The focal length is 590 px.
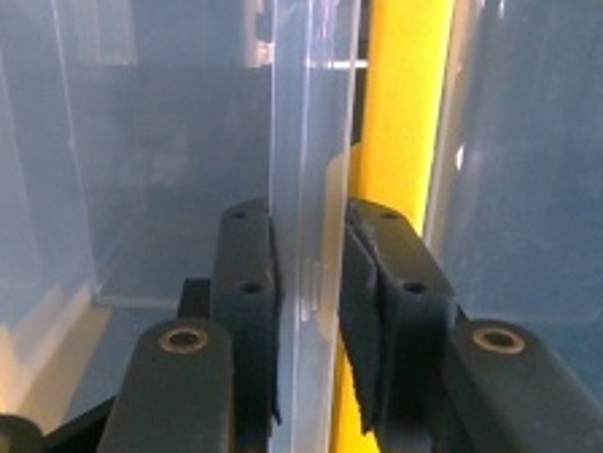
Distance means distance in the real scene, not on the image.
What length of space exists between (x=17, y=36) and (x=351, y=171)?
5.5 cm

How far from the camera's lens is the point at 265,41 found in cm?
8.5

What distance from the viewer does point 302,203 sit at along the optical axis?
0.088 meters

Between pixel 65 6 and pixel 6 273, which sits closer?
pixel 65 6

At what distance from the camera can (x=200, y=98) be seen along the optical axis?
0.294 ft

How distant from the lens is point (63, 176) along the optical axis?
3.76 inches

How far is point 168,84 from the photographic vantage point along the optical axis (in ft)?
0.291

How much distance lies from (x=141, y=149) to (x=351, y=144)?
1.33 inches

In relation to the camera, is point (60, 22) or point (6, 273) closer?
point (60, 22)

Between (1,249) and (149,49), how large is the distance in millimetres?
47

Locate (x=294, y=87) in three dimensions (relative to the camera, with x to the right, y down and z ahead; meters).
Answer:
(-0.001, -0.019, 0.080)

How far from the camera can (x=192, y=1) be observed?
82 millimetres

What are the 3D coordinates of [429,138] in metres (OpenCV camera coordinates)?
(0.021, -0.014, 0.098)

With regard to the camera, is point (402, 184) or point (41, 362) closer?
point (402, 184)

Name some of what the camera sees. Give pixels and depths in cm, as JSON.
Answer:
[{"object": "drawer", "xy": [310, 182], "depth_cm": 8.7}]

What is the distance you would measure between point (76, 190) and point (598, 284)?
95mm

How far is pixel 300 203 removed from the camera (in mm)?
88

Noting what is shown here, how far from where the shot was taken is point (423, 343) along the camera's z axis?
75 mm
